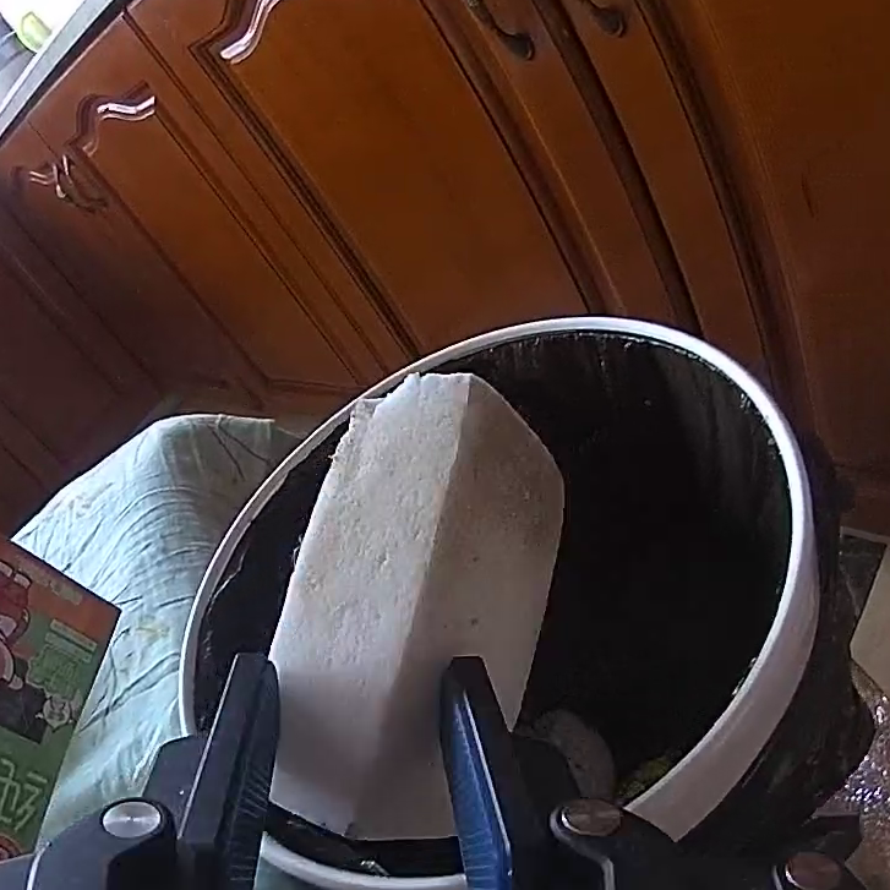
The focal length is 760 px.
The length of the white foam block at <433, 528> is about 8.3 cm.
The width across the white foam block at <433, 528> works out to 4.8 cm.
